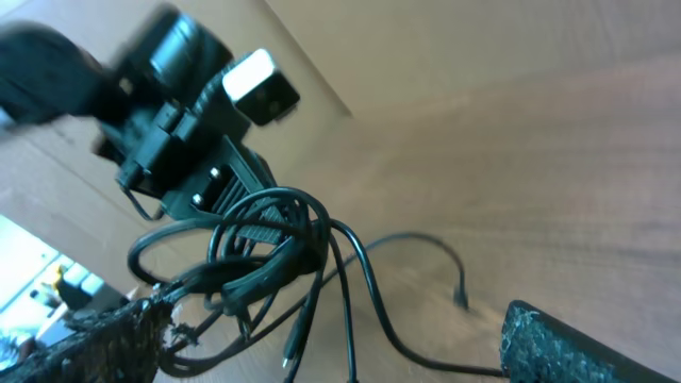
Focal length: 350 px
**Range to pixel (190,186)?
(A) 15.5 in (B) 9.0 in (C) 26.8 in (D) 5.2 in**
B

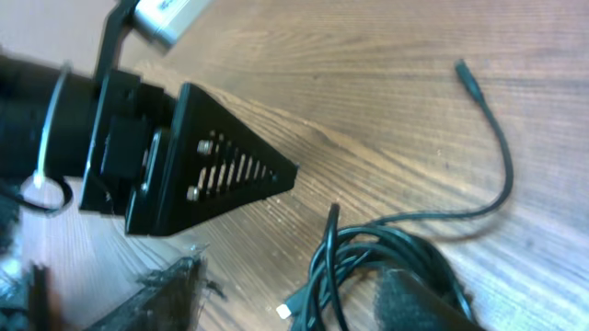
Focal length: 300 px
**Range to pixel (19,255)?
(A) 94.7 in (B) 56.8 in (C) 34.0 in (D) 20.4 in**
D

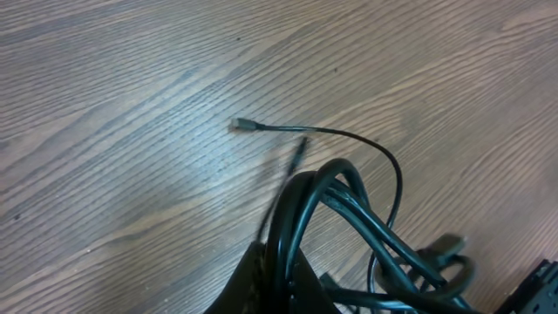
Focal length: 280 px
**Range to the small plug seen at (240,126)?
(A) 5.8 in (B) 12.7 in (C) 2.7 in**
B

